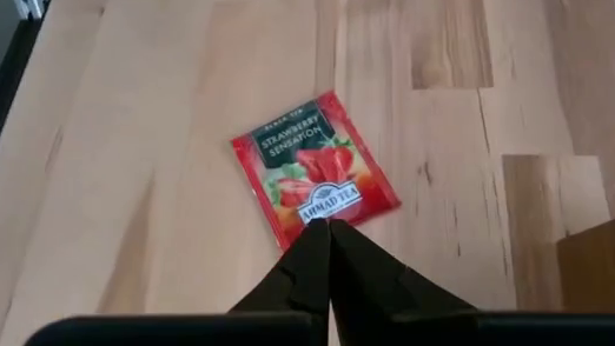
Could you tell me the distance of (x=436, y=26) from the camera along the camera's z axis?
229 mm

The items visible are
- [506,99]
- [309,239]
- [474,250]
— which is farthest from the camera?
[506,99]

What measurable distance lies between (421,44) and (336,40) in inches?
2.00

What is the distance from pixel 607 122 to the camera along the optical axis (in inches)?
7.64

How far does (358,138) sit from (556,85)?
10.8 centimetres

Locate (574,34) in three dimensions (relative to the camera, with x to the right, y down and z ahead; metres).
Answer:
(0.148, -0.077, 0.213)

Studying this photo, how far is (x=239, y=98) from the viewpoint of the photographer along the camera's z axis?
0.767 ft

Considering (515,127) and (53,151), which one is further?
(53,151)

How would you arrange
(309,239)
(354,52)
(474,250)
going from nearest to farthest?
(309,239), (474,250), (354,52)

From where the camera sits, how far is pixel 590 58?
0.21 m

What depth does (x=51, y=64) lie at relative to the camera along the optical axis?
10.64 inches

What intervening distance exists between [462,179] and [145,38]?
22.6cm

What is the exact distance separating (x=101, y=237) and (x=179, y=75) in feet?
0.36

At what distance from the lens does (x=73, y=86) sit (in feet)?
0.85

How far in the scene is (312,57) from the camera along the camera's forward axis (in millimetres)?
235

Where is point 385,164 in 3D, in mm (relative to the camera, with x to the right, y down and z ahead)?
(42, -5, 205)

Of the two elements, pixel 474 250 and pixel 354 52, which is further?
pixel 354 52

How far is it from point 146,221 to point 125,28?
0.15 meters

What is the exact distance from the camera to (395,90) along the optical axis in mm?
219

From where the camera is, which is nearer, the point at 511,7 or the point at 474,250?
the point at 474,250

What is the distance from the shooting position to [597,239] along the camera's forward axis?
155mm

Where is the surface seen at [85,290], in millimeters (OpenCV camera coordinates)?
(-123, 65, 207)

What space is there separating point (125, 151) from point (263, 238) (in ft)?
0.35
